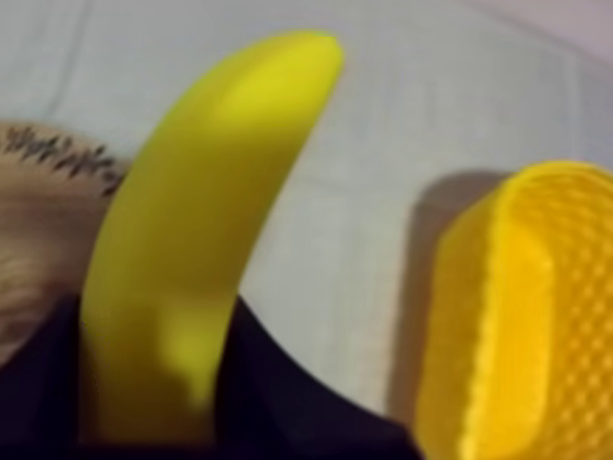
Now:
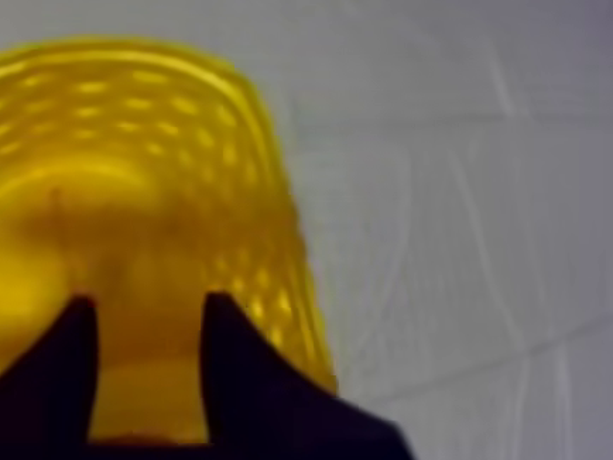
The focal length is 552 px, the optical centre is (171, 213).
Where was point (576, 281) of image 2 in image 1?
out of view
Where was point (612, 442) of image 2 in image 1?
out of view
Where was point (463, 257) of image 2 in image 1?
out of view
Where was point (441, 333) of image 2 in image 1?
out of view
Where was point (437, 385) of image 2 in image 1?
out of view
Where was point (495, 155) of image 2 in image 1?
out of view
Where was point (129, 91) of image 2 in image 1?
[592, 204]
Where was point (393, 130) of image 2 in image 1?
out of view
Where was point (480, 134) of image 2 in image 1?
out of view
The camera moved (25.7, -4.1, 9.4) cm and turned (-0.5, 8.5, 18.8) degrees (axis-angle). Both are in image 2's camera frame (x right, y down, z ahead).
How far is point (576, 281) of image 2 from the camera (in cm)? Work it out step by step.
Same point in image 1: out of view, so can't triangulate
Depth by eye ~ 35.0 cm
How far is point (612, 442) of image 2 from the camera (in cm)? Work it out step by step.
Same point in image 1: out of view, so can't triangulate
Depth by eye ~ 32.2 cm
